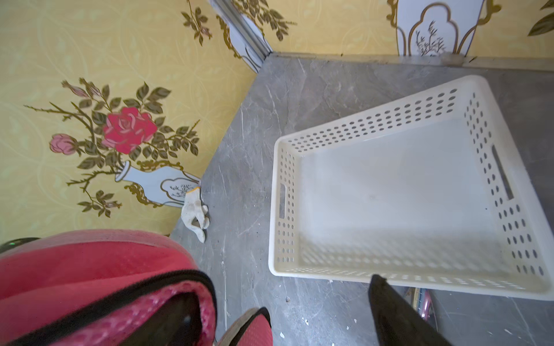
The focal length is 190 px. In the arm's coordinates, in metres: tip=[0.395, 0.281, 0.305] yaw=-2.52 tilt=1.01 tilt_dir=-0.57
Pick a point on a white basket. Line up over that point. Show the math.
White basket: pixel (404, 198)
Going straight down, the gripper lands at: (375, 276)
Offset right in the image ≈ 0.069 m
Offset up in the image ≈ 0.114 m
Image right, in the arm's axes = (cos(yaw), sin(yaw)) = (cos(-2.52), sin(-2.52)) = (-0.813, -0.582)
Image up, in the arm's axes = (-sin(yaw), cos(yaw)) = (0.582, -0.813)
Move = offset right × image right + offset up × image up = 0.069 × (-0.813, -0.582) + 0.114 × (0.582, -0.813) = (0.010, -0.133) m
Goal = tip + move = (0.395, 0.281) + (0.010, -0.133) = (0.405, 0.148) m
Distance to move = √(0.010² + (-0.133)²) = 0.133 m
Lined up before the move (within 0.02 m)? 0.133 ≥ 0.02, so no
